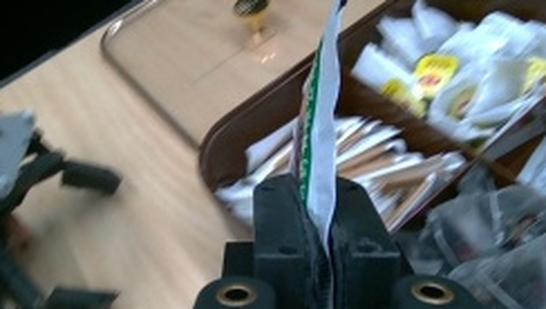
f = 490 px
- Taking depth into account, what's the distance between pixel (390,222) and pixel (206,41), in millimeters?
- Looks like 278 mm.
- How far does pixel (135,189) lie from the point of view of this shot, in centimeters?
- 37.2 cm.
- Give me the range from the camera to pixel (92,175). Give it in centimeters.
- I'd estimate 35.4 cm.
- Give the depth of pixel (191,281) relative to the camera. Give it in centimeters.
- Roughly 31.5 cm from the viewpoint.
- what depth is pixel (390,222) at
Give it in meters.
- I'd say 0.255 m.
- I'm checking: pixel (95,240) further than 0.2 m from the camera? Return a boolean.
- True
